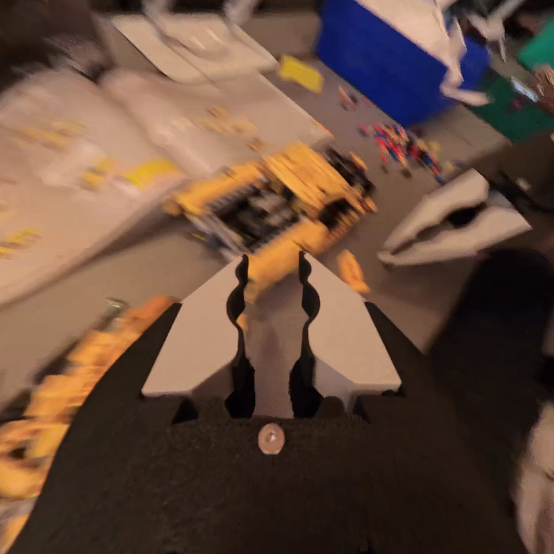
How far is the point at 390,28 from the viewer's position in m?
0.381

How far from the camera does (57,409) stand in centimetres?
14.8

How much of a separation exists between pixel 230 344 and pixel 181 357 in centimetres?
1.5

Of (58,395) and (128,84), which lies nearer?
(58,395)

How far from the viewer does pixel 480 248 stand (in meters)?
0.197

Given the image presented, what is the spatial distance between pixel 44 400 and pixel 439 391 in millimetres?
222

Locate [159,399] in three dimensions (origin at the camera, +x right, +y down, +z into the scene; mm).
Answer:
(-31, 32, 61)

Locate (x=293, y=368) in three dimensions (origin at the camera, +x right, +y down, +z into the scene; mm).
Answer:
(15, 82, 207)

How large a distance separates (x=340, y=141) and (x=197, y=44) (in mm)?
287

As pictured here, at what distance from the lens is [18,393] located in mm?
156

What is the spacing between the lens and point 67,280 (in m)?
0.194

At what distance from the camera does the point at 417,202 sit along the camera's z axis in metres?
0.356

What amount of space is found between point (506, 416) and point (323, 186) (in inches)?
10.66

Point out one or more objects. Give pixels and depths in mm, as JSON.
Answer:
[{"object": "blue box", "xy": [374, 51], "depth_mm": 415}]

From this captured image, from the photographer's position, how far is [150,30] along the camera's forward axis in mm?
378

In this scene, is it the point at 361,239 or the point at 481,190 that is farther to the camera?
the point at 361,239

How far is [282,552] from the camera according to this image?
0.120 feet

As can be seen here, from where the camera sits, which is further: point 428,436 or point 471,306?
point 471,306
